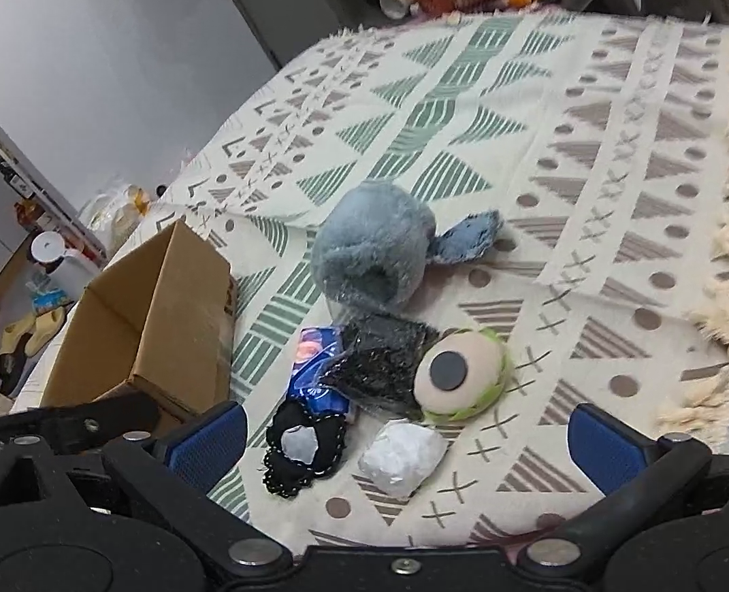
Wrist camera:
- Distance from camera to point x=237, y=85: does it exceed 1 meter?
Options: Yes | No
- Yes
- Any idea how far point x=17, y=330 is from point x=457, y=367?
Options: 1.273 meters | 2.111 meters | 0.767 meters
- 2.111 meters
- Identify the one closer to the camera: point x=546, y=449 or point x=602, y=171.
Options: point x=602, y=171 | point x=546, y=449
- point x=546, y=449
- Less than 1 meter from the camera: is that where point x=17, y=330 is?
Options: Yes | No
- No
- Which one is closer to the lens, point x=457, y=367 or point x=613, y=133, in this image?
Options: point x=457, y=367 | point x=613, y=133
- point x=457, y=367
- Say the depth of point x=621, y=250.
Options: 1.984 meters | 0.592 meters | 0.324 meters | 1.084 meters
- 0.324 meters
